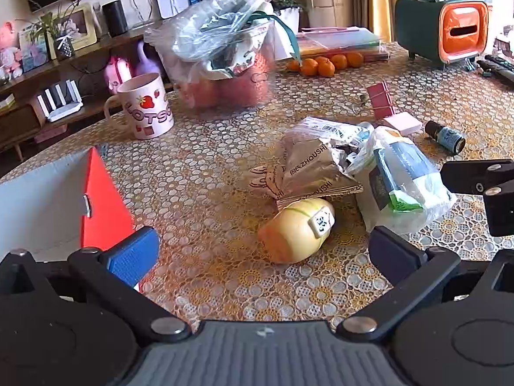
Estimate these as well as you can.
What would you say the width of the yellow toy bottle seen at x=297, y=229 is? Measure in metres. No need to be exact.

0.05 m

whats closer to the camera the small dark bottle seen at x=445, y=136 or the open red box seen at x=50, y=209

the open red box

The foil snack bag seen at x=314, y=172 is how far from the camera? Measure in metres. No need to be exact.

0.32 m

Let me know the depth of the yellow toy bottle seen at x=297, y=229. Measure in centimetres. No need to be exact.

26 cm

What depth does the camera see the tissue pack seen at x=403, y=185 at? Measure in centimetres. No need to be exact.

28 cm

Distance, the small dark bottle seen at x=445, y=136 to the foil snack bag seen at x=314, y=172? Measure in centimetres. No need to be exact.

20 cm

